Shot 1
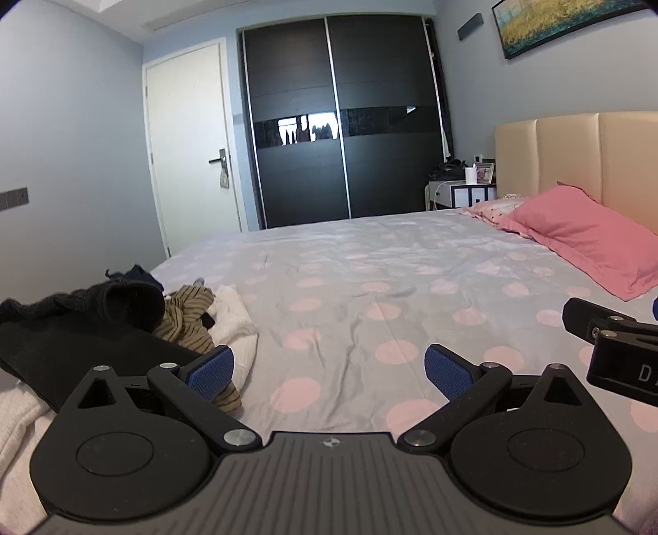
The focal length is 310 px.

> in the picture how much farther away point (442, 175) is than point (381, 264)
4.4 feet
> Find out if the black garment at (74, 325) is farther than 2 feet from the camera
no
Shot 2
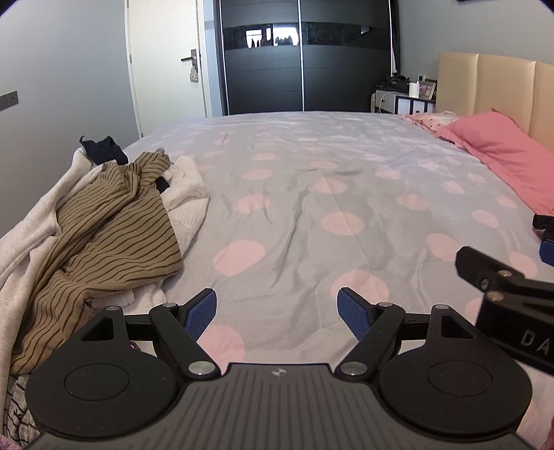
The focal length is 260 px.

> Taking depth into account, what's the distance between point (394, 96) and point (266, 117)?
3.3 feet
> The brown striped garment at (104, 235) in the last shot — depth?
1.0 feet
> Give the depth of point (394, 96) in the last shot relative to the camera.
5.1 feet
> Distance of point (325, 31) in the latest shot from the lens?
6.1 feet
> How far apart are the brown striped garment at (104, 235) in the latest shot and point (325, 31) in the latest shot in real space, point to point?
8.4 feet
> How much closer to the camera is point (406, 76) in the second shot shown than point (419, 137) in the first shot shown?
1.5 feet
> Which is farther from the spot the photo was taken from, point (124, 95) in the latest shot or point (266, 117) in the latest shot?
point (124, 95) in the latest shot
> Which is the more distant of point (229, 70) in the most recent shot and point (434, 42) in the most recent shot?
point (229, 70) in the most recent shot
